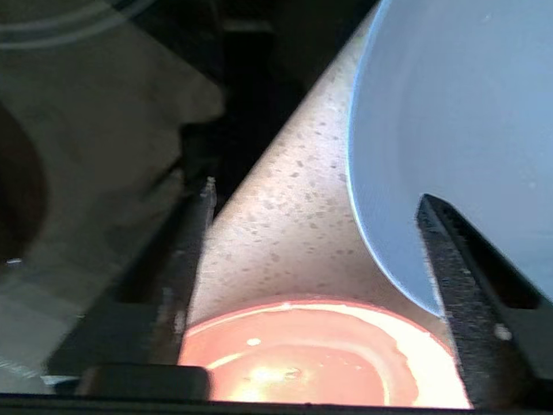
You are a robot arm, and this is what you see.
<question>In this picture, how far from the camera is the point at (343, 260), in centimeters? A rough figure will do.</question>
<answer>18 centimeters</answer>
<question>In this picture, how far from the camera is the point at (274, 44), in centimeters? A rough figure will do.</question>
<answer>15 centimeters</answer>
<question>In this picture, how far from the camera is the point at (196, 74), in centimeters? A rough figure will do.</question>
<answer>14 centimeters</answer>
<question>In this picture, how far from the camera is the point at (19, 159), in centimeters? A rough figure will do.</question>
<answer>15 centimeters</answer>
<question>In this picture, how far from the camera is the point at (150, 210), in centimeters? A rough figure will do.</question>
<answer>16 centimeters</answer>
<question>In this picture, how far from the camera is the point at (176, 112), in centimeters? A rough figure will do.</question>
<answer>15 centimeters</answer>
